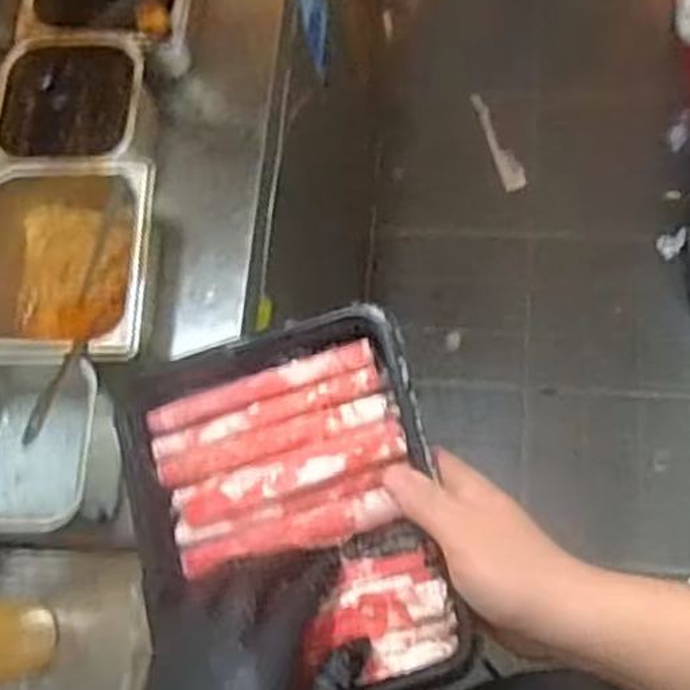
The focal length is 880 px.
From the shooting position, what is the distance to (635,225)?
4.956 ft

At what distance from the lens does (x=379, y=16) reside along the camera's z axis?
1.72 m

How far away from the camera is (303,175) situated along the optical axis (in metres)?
1.48

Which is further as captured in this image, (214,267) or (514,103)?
(514,103)

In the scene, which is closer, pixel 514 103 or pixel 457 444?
pixel 457 444

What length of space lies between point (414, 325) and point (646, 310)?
39.9 cm

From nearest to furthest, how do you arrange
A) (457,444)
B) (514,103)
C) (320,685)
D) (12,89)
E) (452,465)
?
(320,685) → (452,465) → (12,89) → (457,444) → (514,103)

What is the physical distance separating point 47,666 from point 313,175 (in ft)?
3.08

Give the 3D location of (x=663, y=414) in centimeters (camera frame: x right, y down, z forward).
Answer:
(53.8, 11.7, 144.8)

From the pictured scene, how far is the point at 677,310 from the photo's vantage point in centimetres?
146.0

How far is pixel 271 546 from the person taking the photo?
51.0 centimetres

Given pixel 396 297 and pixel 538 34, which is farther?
pixel 538 34

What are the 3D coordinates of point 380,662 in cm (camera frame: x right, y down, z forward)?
(1.9, 16.7, 46.3)

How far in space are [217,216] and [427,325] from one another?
72.5 cm

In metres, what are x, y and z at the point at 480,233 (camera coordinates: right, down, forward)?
(0.240, -0.196, 1.543)

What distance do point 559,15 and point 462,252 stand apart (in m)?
0.54

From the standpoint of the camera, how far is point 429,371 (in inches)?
59.75

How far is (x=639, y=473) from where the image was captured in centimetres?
144.3

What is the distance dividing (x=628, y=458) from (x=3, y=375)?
1.03m

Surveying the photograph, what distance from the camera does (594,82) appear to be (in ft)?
5.38

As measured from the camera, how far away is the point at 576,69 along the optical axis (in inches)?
65.39

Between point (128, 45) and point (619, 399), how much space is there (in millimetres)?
1007

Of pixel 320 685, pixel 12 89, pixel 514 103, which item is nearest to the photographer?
pixel 320 685
